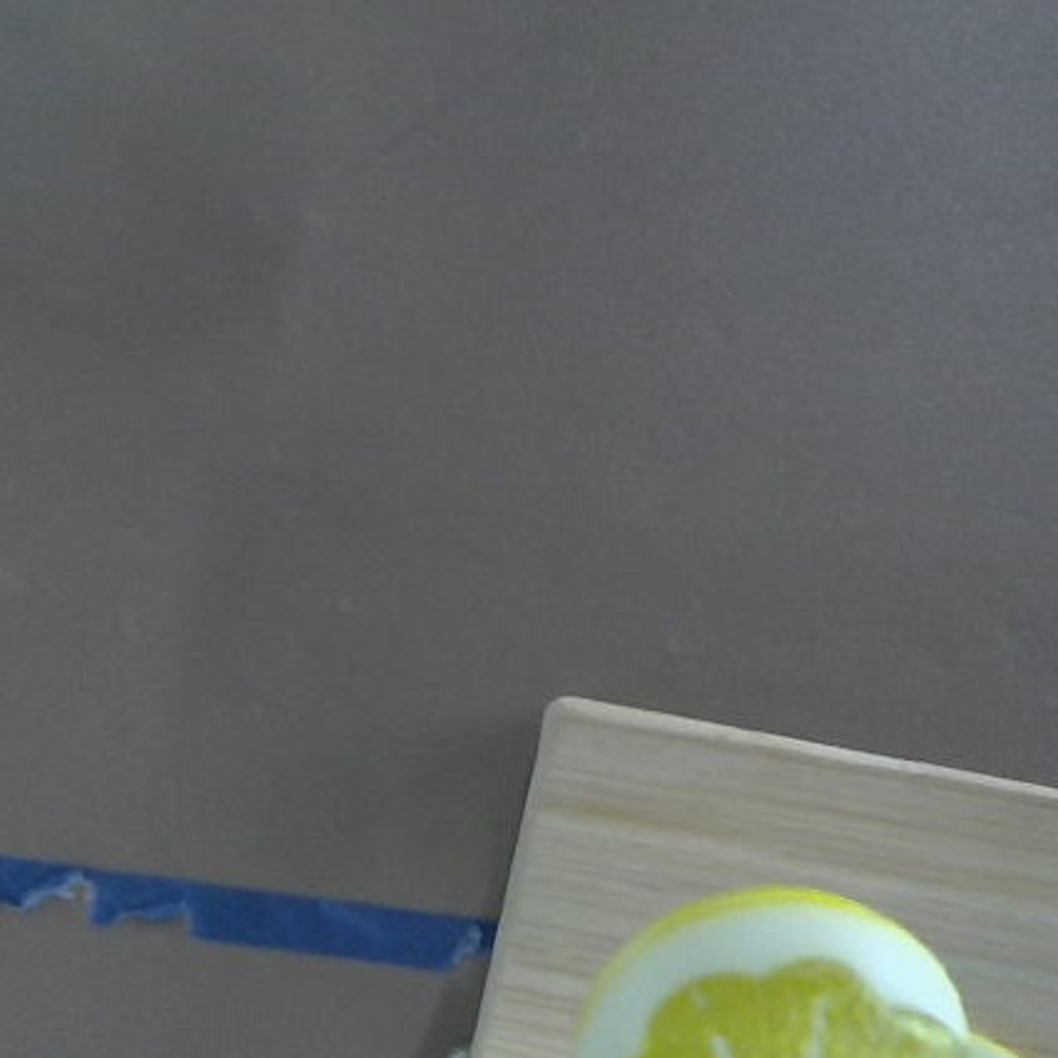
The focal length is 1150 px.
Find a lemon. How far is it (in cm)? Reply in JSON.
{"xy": [769, 1004], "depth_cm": 11.2}
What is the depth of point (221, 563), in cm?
22.8
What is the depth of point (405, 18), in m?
0.257
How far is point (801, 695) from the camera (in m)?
0.219
